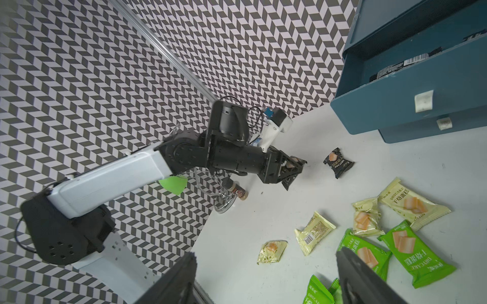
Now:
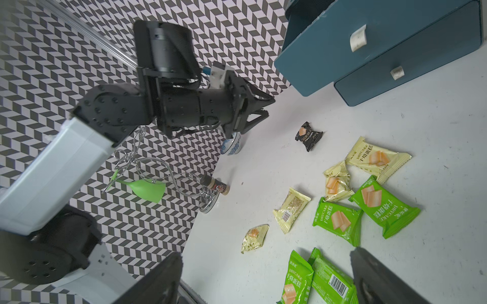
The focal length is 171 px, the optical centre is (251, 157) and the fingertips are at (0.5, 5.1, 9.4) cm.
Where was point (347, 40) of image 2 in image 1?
[411, 101]
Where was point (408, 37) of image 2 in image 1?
[472, 107]
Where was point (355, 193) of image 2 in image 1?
[386, 234]
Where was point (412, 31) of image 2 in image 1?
[479, 103]
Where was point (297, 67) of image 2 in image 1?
[351, 110]
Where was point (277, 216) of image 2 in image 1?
[298, 236]
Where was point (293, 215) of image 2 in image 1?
[316, 239]
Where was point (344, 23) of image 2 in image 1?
[411, 84]
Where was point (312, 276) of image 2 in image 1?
out of view
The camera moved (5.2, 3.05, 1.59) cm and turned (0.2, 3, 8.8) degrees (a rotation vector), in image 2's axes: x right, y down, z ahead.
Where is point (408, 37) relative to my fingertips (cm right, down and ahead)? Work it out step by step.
Match in image 1: (472, 107)
Lens distortion: small, but non-square pixels can throw off triangulation
Estimated depth ~ 16.8 cm
Right of the camera ~ 15.4 cm
Down from the camera ~ -11.1 cm
From the fingertips = (right, down, depth) - fingertips = (15.4, -11.1, 16.8) - (0.5, 5.1, 9.4) = (14.9, -16.2, 7.4) cm
Between the fingers? no
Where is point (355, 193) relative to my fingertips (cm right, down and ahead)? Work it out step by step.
Match in image 1: (386, 234)
Lens distortion: small
With the camera's turn undone = (386, 234) rotated by (-0.2, -3, -8.8) degrees = (382, 212)
Parallax in x = 382 - 355 = 27 px
Pixels from centre = 382 - 251 = 131 px
Depth = (focal length * move right - pixels from centre * move ahead) / parallax = (171 * 5.2 - 131 * 1.59) / 27 = (889.2 - 208.29) / 27 = 680.91 / 27 = 25.2 cm
Right of the camera ~ 15.4 cm
Down from the camera ~ 4.9 cm
From the fingertips = (right, down, depth) - fingertips = (15.4, 4.9, 25.2) - (0.5, 5.1, 9.4) = (14.9, -0.2, 15.8) cm
Between the fingers? no
